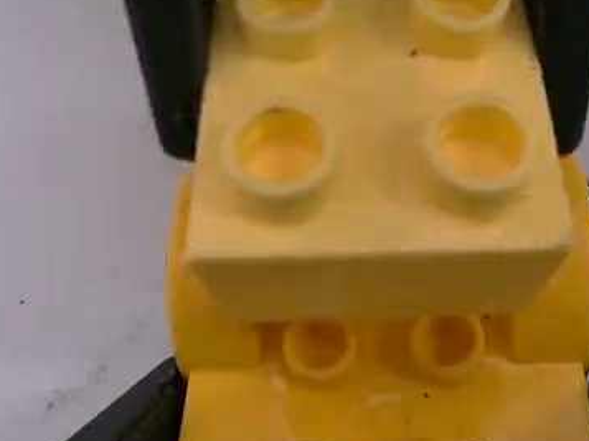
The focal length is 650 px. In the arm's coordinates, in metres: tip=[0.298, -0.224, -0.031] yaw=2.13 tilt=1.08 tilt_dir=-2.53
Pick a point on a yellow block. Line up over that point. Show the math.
Yellow block: pixel (380, 172)
Where the gripper would land: (392, 387)
Gap right in the picture ≈ 0.004 m
Gap up in the picture ≈ 0.007 m
Picture right, in the arm's axes = (cos(yaw), sin(yaw)) = (cos(2.13), sin(2.13)) = (-0.531, 0.848)
Picture up, in the arm's axes = (-sin(yaw), cos(yaw)) = (-0.848, -0.531)
Move = gap right · picture right + gap up · picture up = 0.004 · (-0.531, 0.848) + 0.007 · (-0.848, -0.531) = (-0.008, 0.000) m
Goal = tip + move = (0.298, -0.224) + (-0.008, 0.000) = (0.290, -0.224) m
Length of the move = √((-0.008)² + 0.000²) = 0.008 m
Lined up to begin with (within 0.02 m)? 0.008 < 0.02, so yes
